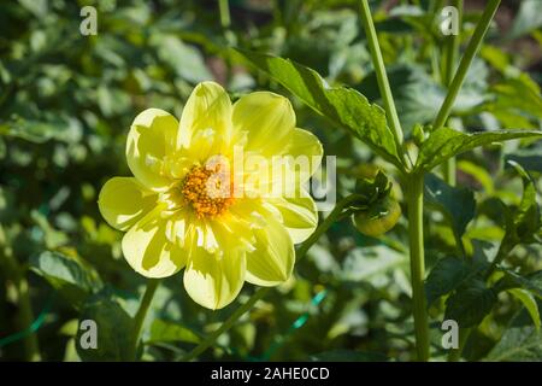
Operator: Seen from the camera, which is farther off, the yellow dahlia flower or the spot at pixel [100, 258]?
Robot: spot at pixel [100, 258]
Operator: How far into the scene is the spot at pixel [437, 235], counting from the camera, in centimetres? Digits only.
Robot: 73.3
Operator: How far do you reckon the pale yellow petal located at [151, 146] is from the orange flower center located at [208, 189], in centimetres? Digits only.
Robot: 3.2
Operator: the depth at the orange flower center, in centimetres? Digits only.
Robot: 53.2
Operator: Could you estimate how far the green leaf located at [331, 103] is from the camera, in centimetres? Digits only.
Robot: 53.2
